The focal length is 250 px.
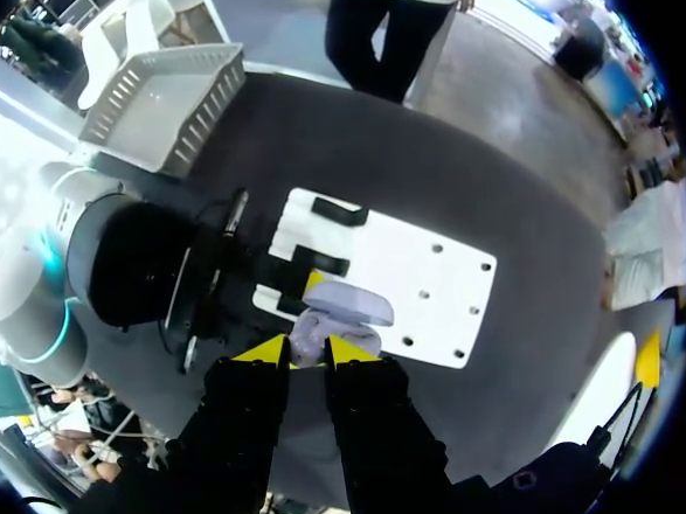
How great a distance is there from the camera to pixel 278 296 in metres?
0.291

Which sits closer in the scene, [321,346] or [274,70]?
[321,346]

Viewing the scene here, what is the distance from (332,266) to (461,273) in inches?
6.51

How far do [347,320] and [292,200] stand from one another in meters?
0.207

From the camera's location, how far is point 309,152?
0.307m

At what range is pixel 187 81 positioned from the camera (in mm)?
319

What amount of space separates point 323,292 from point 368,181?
22.3cm

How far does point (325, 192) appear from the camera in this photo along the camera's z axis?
0.995 ft

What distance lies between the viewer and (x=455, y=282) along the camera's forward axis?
0.292m

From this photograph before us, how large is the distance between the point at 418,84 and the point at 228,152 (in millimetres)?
1057

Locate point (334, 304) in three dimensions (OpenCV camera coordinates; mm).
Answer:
(-4, 23, 119)

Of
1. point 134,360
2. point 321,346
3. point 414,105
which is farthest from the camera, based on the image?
point 414,105

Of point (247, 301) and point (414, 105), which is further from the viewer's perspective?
point (414, 105)

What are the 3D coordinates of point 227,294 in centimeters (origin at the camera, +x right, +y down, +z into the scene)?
(-14.8, 5.0, 29.3)

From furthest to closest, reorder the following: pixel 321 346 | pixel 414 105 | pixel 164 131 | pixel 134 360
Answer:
pixel 414 105, pixel 164 131, pixel 134 360, pixel 321 346

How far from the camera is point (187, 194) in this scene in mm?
299

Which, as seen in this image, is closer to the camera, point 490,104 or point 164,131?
point 164,131

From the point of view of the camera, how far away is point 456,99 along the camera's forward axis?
1.092m

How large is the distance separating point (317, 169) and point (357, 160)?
5.4 centimetres

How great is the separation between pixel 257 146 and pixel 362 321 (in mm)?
290

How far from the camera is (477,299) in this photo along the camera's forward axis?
29.0 cm

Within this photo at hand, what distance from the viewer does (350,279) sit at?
0.291 metres

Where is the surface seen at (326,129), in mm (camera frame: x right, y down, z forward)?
(-19, -177, 311)
